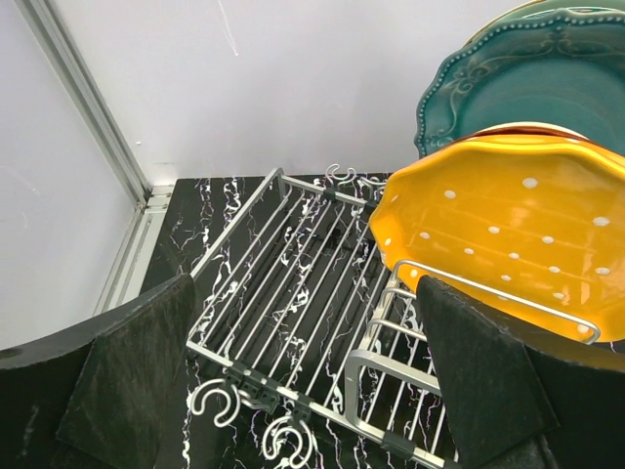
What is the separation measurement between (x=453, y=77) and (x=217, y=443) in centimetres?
44.6

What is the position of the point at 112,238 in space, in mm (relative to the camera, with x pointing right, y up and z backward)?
(-347, -2, -654)

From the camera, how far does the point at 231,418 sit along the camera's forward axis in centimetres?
44.7

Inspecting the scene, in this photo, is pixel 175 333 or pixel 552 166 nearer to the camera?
pixel 175 333

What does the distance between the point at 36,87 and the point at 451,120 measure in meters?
0.504

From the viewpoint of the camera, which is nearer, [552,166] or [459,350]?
[459,350]

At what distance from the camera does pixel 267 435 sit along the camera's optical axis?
17.12 inches

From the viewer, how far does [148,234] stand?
65.2 centimetres

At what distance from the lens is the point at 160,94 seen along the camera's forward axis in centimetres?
58.2

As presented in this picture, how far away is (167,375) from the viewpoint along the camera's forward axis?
4.70 inches

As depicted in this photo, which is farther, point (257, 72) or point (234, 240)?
point (234, 240)

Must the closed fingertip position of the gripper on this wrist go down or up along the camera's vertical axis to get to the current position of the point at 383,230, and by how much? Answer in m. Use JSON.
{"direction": "up", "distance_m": 0.025}

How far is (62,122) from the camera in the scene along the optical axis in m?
0.526

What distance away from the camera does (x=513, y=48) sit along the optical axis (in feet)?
0.887

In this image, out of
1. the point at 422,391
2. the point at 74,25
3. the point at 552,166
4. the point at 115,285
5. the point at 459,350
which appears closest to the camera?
the point at 459,350

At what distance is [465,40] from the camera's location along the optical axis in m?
0.517

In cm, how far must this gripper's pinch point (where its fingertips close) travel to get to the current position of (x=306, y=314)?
39.4

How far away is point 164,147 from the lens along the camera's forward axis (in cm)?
66.4

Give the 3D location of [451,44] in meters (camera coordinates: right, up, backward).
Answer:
(0.191, 0.268, -0.522)

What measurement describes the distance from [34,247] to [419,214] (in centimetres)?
47.9

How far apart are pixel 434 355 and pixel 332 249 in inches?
18.50

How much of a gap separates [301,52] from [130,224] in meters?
0.425

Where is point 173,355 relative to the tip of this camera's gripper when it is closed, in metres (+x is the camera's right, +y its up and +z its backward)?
(-0.044, -0.019, 0.025)

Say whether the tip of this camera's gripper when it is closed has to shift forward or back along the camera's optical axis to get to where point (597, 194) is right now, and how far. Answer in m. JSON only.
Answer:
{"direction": "forward", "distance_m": 0.044}

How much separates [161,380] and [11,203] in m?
0.459

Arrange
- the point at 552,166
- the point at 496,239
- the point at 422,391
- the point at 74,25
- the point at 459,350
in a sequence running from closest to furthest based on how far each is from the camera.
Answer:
the point at 459,350 < the point at 552,166 < the point at 496,239 < the point at 422,391 < the point at 74,25

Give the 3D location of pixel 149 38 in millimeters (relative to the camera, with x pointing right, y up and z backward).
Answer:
(-224, 273, -516)
